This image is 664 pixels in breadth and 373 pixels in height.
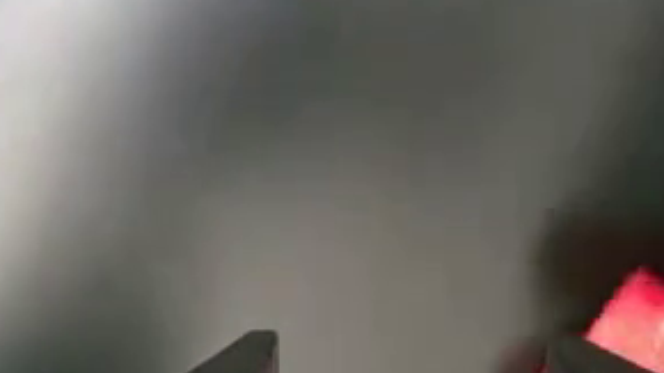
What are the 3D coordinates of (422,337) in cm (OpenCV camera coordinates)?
(2.3, 3.8, 18.3)

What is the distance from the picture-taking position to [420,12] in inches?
6.27

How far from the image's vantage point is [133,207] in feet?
0.544

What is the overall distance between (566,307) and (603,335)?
0.072 ft

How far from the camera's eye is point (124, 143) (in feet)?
0.529

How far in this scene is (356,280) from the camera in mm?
177

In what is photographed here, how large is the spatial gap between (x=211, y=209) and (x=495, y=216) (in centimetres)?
6.6

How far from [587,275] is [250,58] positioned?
97mm

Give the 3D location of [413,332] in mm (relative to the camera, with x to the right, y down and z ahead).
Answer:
(20, 36, 182)

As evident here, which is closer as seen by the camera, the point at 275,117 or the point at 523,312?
the point at 275,117

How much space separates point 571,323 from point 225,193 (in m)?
0.093

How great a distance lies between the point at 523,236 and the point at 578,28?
0.161 ft

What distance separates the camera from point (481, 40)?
6.39 inches

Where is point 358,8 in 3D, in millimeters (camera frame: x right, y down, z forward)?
(6, -37, 158)

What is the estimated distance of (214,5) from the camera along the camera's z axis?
0.155 meters

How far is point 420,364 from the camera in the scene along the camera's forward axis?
0.608ft

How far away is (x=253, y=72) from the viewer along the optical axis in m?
0.159

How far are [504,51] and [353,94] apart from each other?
0.112 ft

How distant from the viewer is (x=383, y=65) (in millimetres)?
162

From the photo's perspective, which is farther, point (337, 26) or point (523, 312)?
point (523, 312)
